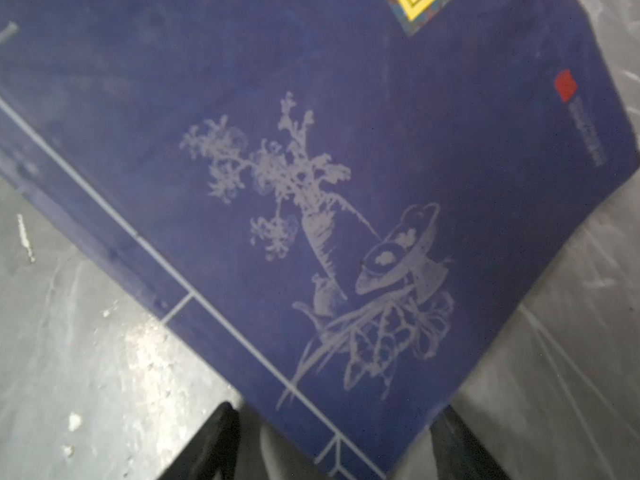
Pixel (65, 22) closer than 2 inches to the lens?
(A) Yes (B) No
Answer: B
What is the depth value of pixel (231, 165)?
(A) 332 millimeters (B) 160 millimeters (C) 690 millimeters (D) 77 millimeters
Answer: D
